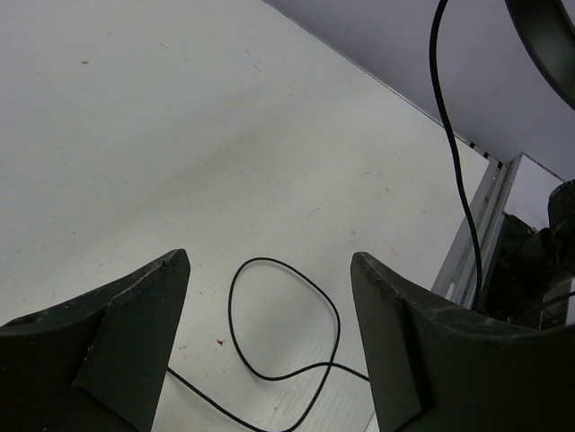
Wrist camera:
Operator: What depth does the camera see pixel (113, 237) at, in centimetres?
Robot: Looks like 31.1 centimetres.
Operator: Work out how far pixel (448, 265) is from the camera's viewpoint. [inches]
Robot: It's roughly 16.9 inches from the lens.
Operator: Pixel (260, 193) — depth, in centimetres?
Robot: Somewhere near 39.2 centimetres.
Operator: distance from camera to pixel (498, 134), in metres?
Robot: Its depth is about 0.631 metres.
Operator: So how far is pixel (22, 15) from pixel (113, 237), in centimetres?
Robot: ~33.9 centimetres
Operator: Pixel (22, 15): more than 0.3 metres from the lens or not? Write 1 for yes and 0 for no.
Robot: 1
